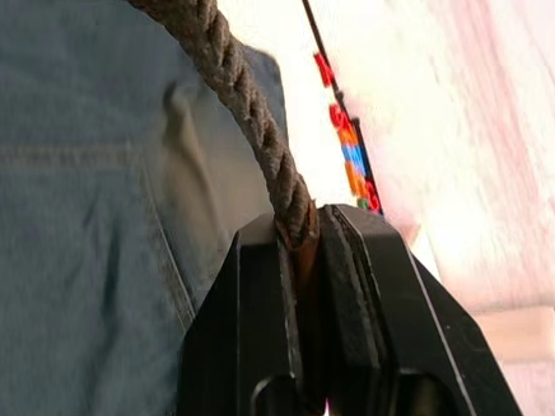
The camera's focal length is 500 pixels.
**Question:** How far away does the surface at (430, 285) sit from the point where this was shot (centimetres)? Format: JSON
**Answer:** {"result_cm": 6.9}

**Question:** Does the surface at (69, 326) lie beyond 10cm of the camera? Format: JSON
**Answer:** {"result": true}

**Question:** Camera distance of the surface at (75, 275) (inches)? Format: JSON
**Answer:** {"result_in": 8.9}

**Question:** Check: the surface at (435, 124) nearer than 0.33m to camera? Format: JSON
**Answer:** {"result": false}

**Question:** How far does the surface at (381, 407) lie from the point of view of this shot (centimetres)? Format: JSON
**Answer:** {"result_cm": 6.2}

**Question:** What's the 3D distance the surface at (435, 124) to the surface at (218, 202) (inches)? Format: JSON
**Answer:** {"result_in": 14.8}

